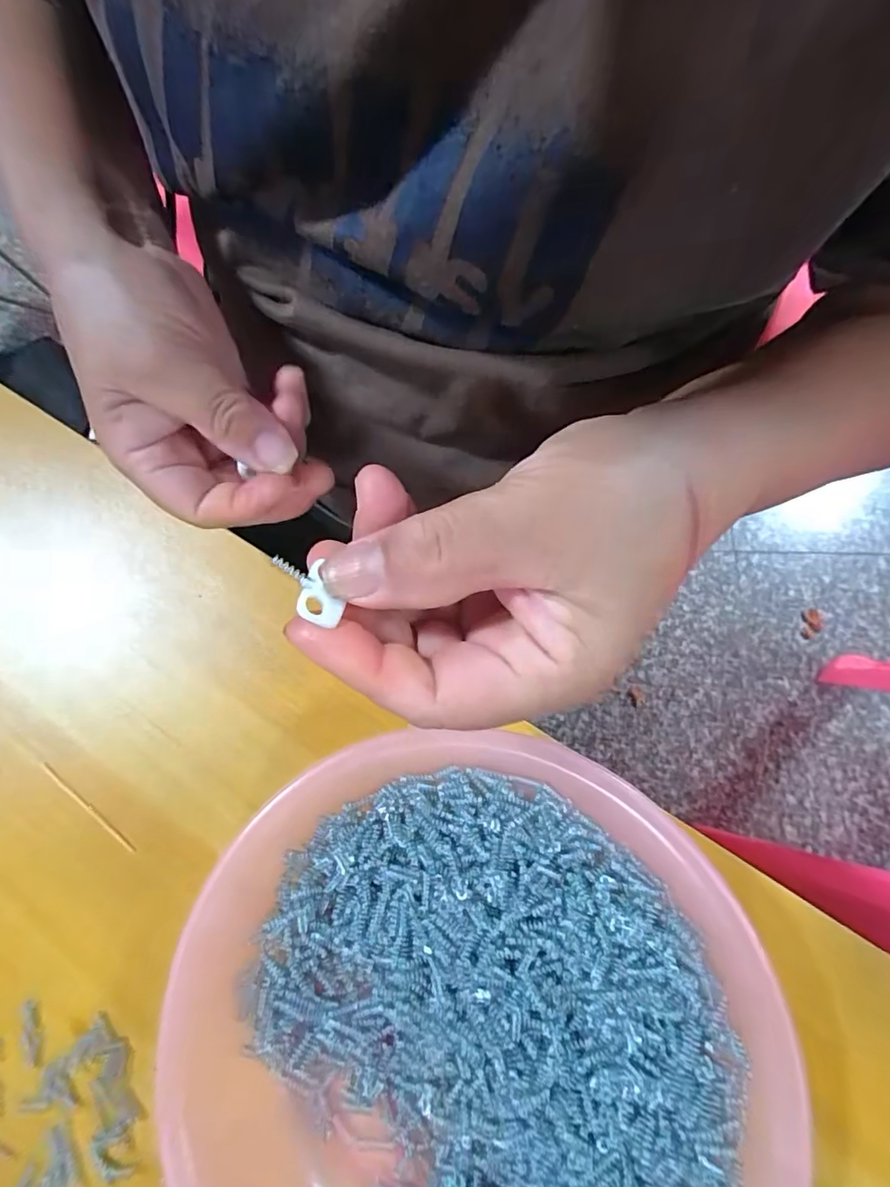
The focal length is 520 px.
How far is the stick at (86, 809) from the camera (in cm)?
22.8
